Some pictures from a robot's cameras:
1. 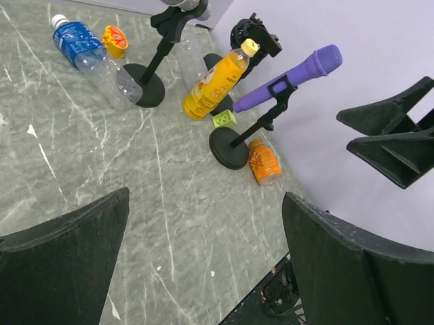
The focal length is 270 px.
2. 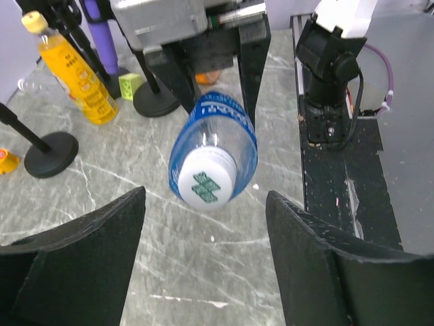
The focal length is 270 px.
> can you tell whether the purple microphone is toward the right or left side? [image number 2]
left
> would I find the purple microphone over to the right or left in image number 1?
right
